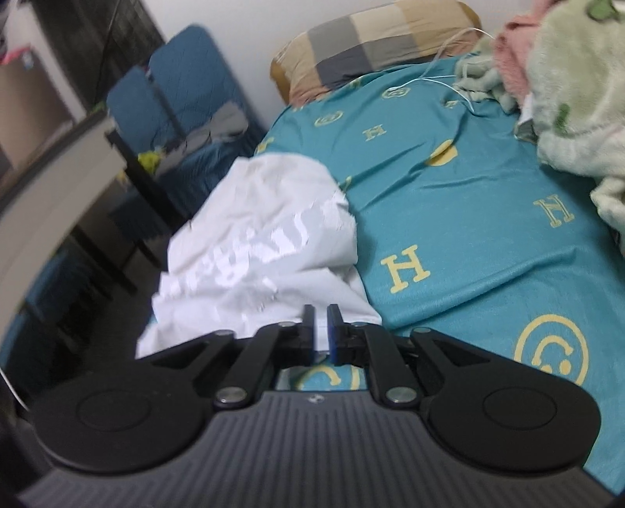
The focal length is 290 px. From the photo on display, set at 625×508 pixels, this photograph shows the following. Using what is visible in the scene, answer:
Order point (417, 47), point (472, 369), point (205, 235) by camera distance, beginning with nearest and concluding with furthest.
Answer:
1. point (472, 369)
2. point (205, 235)
3. point (417, 47)

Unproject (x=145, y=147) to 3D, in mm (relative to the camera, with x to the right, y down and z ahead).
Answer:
(-849, -474, 1194)

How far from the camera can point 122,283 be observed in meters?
1.282

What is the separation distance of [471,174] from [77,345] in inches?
77.97

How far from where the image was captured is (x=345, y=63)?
780mm

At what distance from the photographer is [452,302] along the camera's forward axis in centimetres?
22.6

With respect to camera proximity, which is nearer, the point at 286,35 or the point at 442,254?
the point at 442,254

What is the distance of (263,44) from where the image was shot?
1008 millimetres

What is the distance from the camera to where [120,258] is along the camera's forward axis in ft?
5.098

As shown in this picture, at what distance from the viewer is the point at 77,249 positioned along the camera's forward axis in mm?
1177

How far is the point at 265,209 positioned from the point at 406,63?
0.699m

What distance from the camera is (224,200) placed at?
0.429 meters

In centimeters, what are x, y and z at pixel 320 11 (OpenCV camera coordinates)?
(0.8, -91.7, 87.8)

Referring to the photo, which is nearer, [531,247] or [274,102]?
[531,247]

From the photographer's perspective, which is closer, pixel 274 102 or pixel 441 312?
pixel 441 312

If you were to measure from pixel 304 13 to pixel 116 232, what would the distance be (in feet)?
5.293

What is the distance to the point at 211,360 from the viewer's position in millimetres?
72

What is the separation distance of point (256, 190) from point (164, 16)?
4.232ft

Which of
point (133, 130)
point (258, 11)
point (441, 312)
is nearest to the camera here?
point (441, 312)

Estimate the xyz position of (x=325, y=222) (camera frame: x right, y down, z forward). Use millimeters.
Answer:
(7, -22, 296)

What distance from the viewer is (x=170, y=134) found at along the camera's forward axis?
1190 millimetres

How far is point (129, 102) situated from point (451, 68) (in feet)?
4.635

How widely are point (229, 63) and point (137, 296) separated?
4.078 feet
